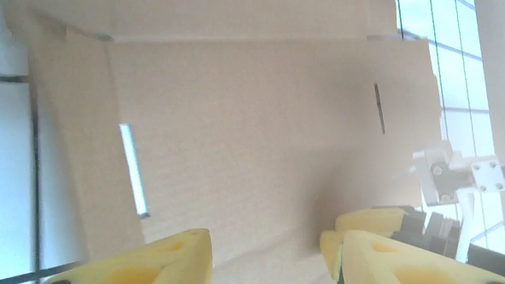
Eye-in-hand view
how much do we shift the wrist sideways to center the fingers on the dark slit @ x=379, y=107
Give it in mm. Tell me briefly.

Probably 121 mm right.

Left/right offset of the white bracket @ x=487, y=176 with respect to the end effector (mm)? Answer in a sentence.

That's 132 mm right.

